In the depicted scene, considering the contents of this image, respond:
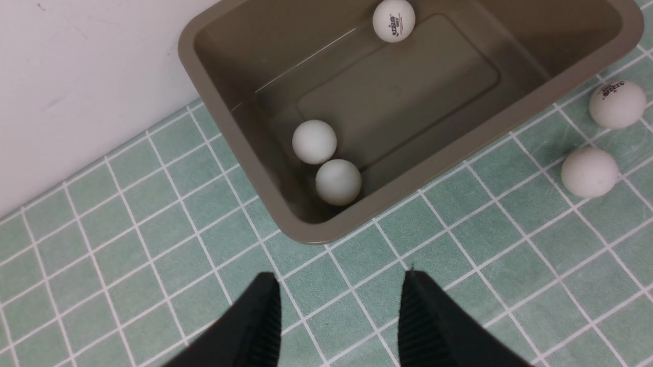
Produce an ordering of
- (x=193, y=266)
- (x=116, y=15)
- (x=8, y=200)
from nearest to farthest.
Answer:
(x=116, y=15) → (x=193, y=266) → (x=8, y=200)

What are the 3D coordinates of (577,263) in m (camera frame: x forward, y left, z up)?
(0.373, -0.202, -0.065)

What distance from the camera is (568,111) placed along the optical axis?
1.394 ft

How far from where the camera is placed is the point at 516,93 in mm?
430

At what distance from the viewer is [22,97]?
0.382m

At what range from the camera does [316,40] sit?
464mm

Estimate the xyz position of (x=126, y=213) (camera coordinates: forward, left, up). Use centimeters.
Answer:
(44.2, 18.9, -2.9)

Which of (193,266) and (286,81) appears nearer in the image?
(193,266)

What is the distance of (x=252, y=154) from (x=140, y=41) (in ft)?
0.505

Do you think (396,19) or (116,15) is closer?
(116,15)

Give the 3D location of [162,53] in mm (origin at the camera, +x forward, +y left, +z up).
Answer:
(415, 145, 116)

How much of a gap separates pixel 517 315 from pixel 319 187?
7.41 inches

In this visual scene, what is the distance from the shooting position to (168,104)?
465 mm

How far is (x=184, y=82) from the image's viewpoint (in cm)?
45.3

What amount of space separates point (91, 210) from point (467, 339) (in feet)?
1.454

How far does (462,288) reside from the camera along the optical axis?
14.79 inches

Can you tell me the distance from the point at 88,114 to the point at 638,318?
48.9 centimetres

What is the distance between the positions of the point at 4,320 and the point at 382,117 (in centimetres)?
39.2

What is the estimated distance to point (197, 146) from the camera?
0.457 metres

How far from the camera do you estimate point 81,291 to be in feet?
1.379

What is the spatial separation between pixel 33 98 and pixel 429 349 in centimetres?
40.8

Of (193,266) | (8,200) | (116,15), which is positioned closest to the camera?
(116,15)

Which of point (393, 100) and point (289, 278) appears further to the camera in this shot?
point (393, 100)
